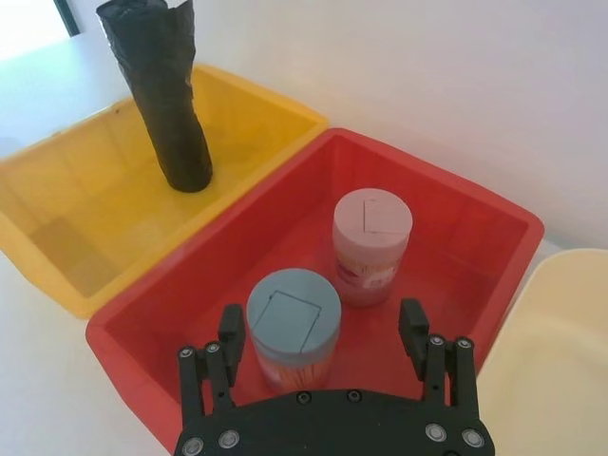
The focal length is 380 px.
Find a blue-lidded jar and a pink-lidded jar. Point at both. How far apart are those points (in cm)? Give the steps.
Blue-lidded jar: pixel (292, 322), depth ≈ 19.1 cm
Pink-lidded jar: pixel (371, 243), depth ≈ 22.5 cm
Offset in the image plane ≈ 6.1 cm
Depth offset = 22.5 - 19.1 = 3.4 cm
Straight-line distance = sqrt(offset in the image plane^2 + depth offset^2) = sqrt(6.1^2 + 3.4^2) = 7.0 cm
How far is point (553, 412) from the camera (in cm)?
24.0
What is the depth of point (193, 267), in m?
0.245
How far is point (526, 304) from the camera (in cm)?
26.2
